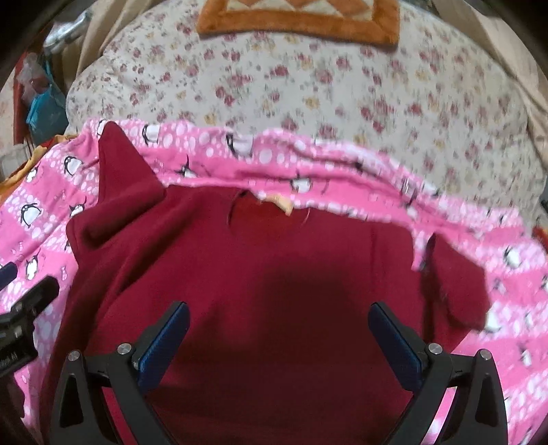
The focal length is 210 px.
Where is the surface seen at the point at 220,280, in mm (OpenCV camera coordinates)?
(-48, 33, 178)

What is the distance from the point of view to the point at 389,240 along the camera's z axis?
0.189 meters

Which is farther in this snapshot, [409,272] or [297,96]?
[297,96]

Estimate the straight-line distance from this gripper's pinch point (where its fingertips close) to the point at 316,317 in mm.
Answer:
49

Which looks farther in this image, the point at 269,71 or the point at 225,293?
the point at 269,71

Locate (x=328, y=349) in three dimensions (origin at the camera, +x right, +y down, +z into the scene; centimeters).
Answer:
(4.0, 7.9, 13.9)

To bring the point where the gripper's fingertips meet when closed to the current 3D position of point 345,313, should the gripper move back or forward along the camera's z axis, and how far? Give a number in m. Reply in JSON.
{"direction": "forward", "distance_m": 0.032}

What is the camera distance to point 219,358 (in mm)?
130

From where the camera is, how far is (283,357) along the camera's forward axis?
135mm

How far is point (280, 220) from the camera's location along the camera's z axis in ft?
0.834

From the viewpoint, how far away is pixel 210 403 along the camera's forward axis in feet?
0.346

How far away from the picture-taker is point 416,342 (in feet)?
0.222

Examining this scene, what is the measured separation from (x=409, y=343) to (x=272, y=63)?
407 millimetres

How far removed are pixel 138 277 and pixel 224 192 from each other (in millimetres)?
161

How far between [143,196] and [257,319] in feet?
0.701

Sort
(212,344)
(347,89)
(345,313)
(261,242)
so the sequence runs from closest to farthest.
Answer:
(212,344) → (345,313) → (261,242) → (347,89)

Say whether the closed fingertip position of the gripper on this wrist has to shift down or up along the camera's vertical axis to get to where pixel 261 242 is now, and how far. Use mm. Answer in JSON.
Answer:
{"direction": "up", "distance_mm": 37}

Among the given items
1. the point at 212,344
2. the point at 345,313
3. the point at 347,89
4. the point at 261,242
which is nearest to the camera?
the point at 212,344

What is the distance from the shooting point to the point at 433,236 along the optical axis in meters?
0.234

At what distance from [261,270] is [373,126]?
29.7cm

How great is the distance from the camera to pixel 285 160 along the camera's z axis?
0.954ft

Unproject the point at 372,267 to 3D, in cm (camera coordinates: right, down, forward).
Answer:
(9.3, 2.4, 18.7)

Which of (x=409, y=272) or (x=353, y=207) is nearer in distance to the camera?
(x=409, y=272)

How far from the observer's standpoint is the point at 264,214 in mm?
260

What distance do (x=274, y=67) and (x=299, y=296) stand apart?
1.176ft

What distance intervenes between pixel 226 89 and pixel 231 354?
384 millimetres

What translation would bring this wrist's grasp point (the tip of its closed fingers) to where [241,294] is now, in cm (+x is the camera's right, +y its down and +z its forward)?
(-3.0, 0.7, 4.2)
